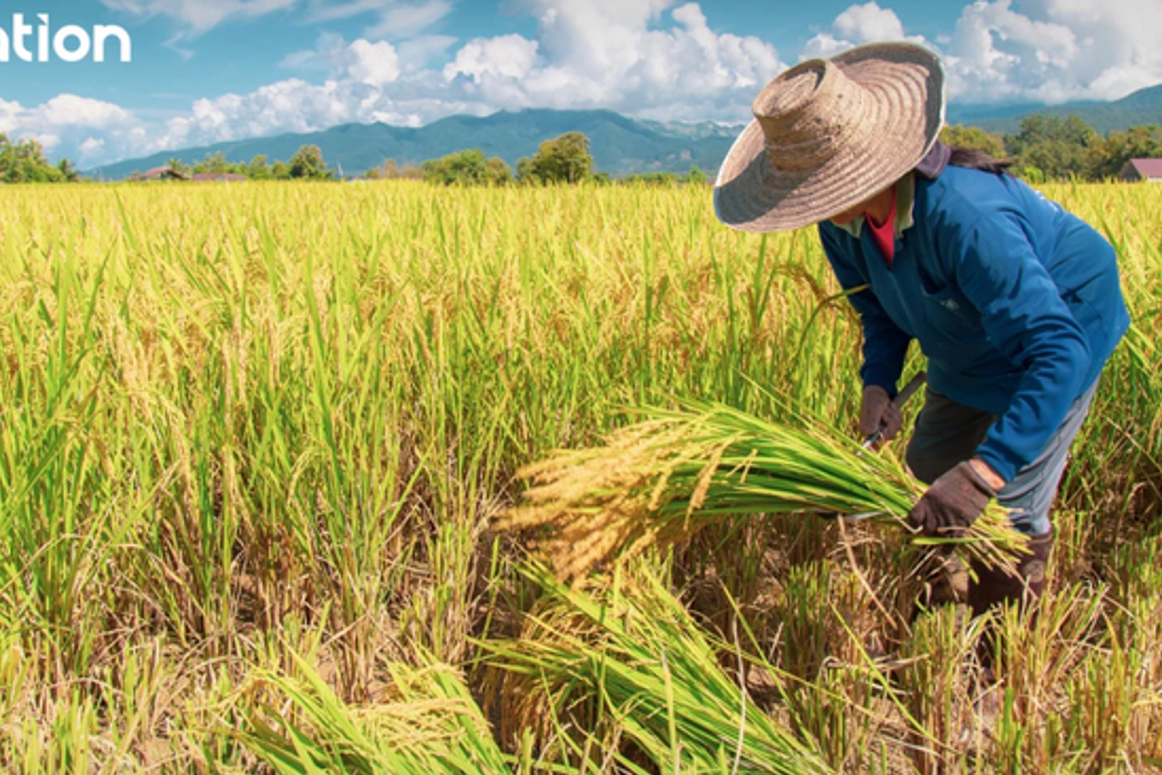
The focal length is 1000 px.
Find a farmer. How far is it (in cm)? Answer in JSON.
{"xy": [940, 284], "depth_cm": 183.9}
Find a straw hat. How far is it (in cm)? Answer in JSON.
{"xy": [832, 136], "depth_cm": 172.5}
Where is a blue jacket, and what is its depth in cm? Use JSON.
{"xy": [987, 301], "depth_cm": 170.5}
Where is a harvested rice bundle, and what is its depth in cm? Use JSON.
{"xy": [716, 488], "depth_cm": 172.0}
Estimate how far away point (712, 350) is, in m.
2.17
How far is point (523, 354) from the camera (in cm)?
215.6
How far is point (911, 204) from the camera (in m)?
1.78
